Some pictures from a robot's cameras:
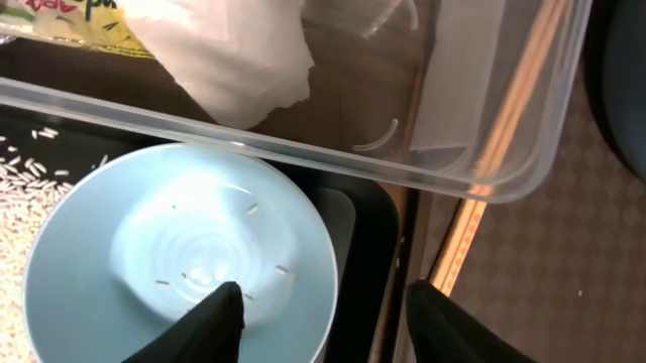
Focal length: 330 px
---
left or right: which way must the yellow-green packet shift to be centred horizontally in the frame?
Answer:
Right.
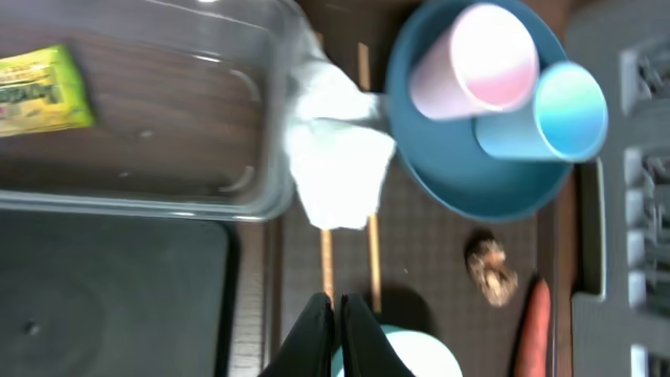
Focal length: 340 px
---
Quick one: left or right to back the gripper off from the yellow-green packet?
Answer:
Right.
